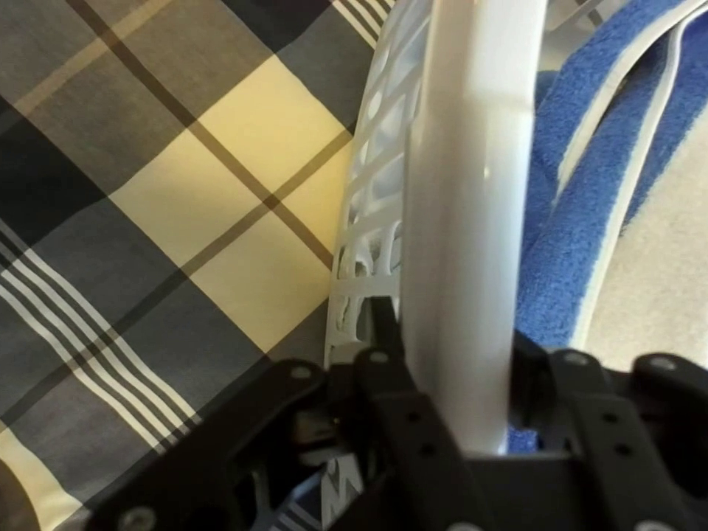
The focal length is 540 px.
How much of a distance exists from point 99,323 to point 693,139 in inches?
14.64

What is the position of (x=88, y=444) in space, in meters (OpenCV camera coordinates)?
(-0.176, 0.118, 0.351)

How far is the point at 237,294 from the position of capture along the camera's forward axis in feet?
1.234

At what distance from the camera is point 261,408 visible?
0.111 m

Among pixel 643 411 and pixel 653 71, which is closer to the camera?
pixel 643 411

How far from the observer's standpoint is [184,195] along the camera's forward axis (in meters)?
0.377

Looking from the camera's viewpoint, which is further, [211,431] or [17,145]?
[17,145]

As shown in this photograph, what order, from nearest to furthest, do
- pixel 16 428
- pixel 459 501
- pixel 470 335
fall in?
pixel 459 501 < pixel 470 335 < pixel 16 428

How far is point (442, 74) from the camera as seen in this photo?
14.3 cm

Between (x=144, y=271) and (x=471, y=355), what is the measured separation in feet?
0.940

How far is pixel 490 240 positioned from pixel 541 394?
0.134 feet

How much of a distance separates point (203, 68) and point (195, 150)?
2.35 inches

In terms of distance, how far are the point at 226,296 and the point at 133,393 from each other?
3.48 inches

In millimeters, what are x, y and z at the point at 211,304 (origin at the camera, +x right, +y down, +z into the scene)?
(-99, 27, 372)

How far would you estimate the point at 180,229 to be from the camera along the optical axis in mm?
375

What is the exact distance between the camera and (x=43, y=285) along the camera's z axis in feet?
1.160

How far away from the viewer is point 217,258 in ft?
1.236

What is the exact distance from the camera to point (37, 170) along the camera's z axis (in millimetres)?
354

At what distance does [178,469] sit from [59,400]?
0.313 meters

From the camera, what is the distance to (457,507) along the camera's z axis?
0.074 metres

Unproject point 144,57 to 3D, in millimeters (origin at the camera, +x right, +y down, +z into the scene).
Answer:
(-146, -145, 373)

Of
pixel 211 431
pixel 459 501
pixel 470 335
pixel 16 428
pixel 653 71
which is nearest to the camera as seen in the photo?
pixel 459 501

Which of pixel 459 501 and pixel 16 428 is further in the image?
pixel 16 428
